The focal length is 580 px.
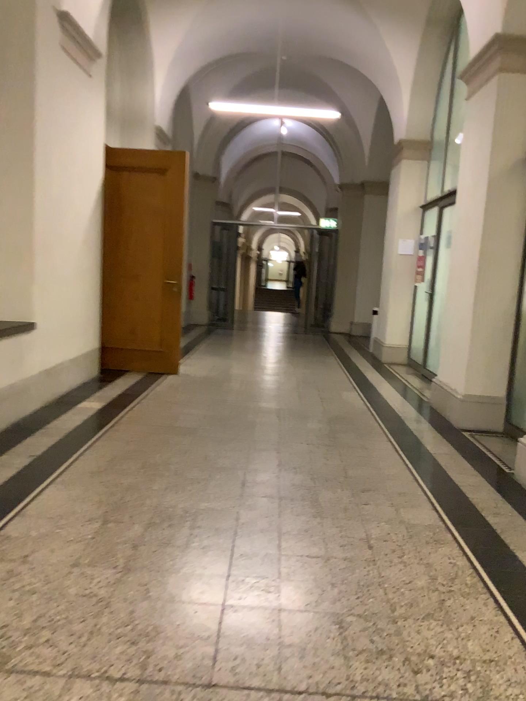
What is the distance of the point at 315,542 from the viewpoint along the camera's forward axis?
2.56 meters

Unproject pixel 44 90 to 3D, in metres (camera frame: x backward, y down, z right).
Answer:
(-4.25, -1.84, -1.59)

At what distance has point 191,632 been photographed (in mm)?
1875

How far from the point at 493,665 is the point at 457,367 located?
3259mm

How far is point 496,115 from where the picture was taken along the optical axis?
4.62 metres

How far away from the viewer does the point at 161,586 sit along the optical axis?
83.7 inches

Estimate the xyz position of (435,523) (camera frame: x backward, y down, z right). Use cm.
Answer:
(-282, 88, 84)

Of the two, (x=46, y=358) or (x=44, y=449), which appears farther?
(x=46, y=358)

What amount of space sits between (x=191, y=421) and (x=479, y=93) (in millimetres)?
3466

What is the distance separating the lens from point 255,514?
2.80 meters

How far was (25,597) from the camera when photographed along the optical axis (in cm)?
201

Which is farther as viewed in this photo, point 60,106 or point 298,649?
point 60,106

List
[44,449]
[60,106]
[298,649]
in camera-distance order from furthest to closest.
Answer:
[60,106] > [44,449] > [298,649]

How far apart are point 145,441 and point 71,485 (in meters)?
0.83

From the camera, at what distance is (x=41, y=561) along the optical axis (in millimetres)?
2250

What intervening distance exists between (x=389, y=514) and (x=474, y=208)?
2919 millimetres

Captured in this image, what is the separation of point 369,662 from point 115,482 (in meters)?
1.73

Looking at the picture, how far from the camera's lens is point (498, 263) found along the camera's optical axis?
4664mm

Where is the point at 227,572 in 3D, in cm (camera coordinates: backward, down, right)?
(-226, 89, -13)

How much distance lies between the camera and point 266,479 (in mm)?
3270

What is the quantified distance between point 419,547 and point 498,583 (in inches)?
14.3

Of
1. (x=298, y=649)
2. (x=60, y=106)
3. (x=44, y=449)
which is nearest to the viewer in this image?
(x=298, y=649)
